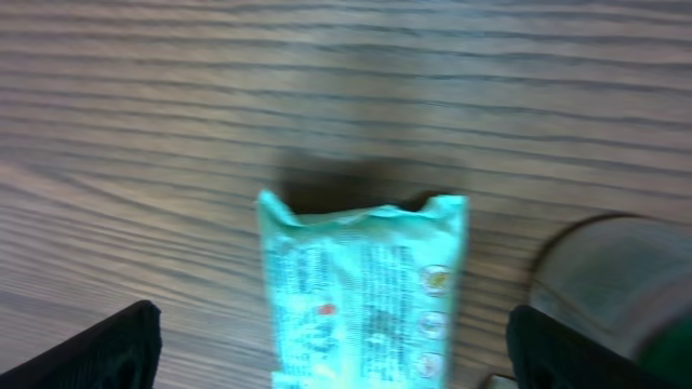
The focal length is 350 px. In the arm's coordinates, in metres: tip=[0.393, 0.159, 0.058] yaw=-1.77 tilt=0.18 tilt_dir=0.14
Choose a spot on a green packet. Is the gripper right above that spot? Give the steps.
Green packet: pixel (363, 264)
Spot straight below the gripper: (349, 258)
Error right in the picture ≈ 0.005 m
Error up in the picture ≈ -0.002 m
Picture right, in the arm's axes = (cos(yaw), sin(yaw)) = (cos(-1.77), sin(-1.77)) = (-0.198, -0.980)
Picture up, in the arm's axes = (-sin(yaw), cos(yaw)) = (0.980, -0.198)
Move = error right * picture right + error up * picture up = 0.005 * (-0.198, -0.980) + (-0.002) * (0.980, -0.198) = (-0.003, -0.005) m
Target = tip + move = (0.393, 0.159) + (-0.003, -0.005) = (0.390, 0.154) m
Length of the move = sqrt((-0.003)^2 + (-0.005)^2) = 0.006 m
Lined up (within 0.02 m)? 0.006 < 0.02, so yes
